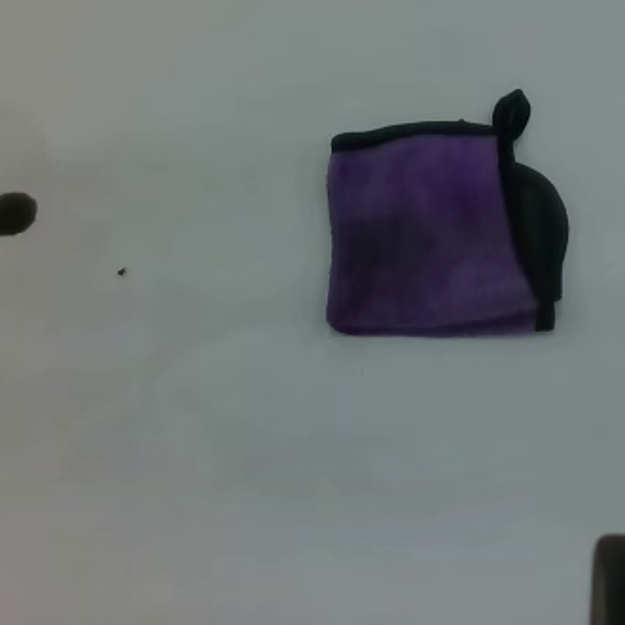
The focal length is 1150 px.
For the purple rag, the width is 12 cm.
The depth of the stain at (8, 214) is 61 cm.
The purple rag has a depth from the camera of 58 cm.
